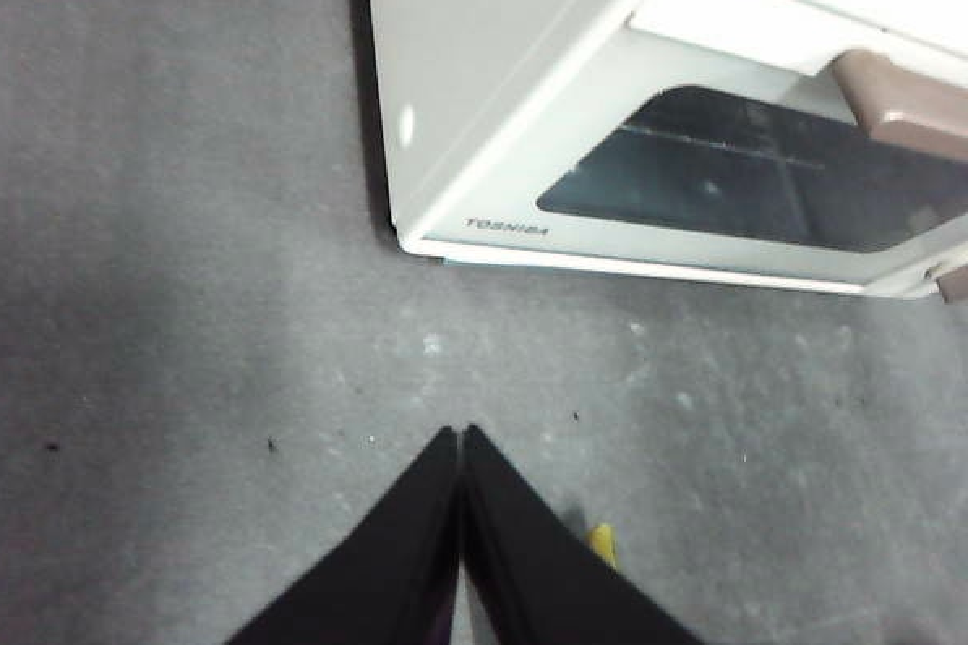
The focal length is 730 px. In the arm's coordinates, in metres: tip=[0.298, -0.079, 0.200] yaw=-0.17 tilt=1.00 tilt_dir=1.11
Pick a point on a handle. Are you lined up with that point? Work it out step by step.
Handle: at (908, 109)
Spot straight below the gripper: (252, 608)
Offset right in the image ~ 0.133 m
Offset up in the image ~ 0.114 m
Image right, in the arm's axes = (cos(yaw), sin(yaw)) = (cos(-0.17), sin(-0.17)) = (0.986, -0.169)
Image up, in the arm's axes = (-sin(yaw), cos(yaw)) = (0.169, 0.986)
Move = offset right * image right + offset up * image up = 0.133 * (0.986, -0.169) + 0.114 * (0.169, 0.986) = (0.150, 0.090) m
Target = tip + move = (0.298, -0.079) + (0.150, 0.090) = (0.448, 0.011) m
Length of the move = sqrt(0.150**2 + 0.090**2) = 0.175 m
Lined up (within 0.02 m)? 0.175 >= 0.02, so no
